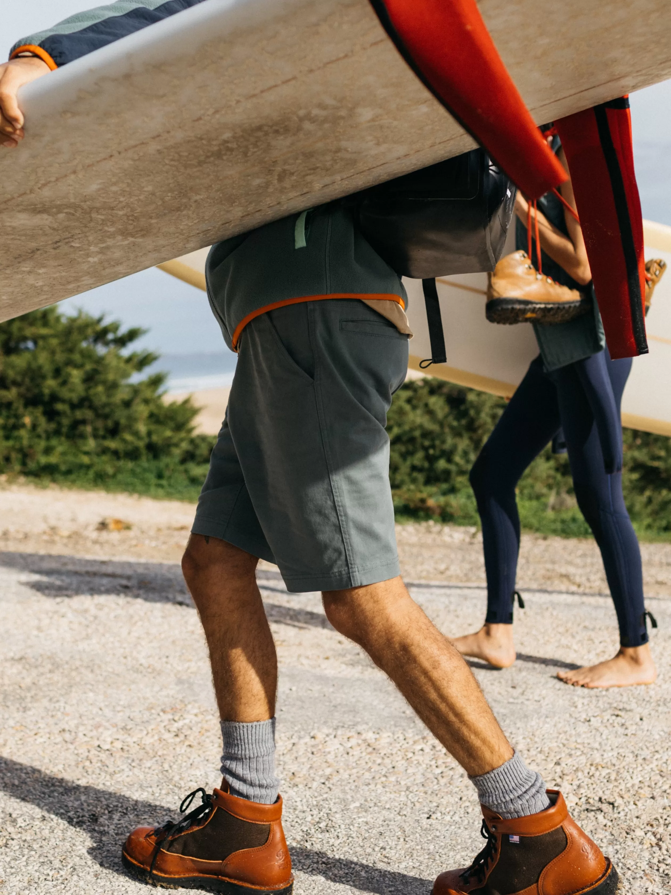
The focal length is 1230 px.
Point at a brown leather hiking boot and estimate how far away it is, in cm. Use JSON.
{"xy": [530, 295], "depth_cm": 291.5}
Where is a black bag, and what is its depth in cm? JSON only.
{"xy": [440, 226], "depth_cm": 193.7}
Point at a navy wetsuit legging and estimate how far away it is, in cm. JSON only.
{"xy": [589, 483], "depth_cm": 294.4}
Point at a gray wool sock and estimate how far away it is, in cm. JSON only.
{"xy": [250, 760], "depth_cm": 204.4}
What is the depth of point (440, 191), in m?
1.931
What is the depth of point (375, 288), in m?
1.971
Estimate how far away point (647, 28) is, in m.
1.742
